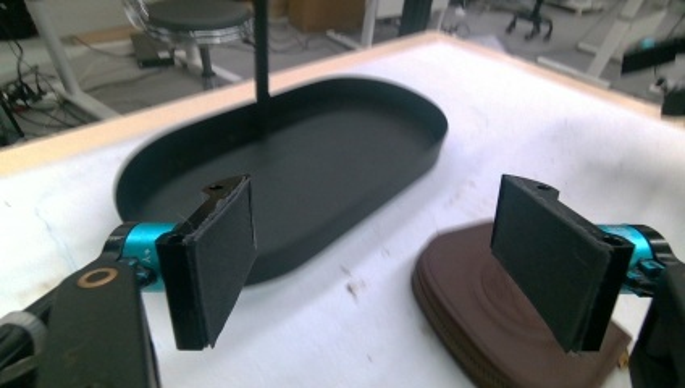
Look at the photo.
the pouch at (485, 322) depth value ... 18.1 cm
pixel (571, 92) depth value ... 49.9 cm
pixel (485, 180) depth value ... 32.1 cm
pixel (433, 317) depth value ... 19.7 cm
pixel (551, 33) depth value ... 306.5 cm
